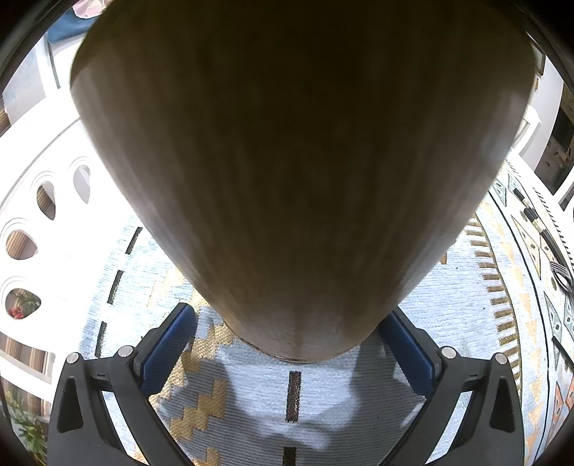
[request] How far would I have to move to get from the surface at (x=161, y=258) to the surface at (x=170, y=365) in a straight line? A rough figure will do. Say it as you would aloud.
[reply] Seven centimetres.
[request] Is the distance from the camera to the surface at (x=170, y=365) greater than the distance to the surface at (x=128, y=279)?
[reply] No.
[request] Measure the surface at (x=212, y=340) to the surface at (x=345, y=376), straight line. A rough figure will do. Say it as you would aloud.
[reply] Seven centimetres.
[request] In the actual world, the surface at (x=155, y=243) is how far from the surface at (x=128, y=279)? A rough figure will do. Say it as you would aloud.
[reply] Three centimetres.
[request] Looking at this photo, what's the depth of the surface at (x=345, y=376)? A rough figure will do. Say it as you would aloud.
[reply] Nine centimetres.
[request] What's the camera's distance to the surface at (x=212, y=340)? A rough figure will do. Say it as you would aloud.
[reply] Ten centimetres.
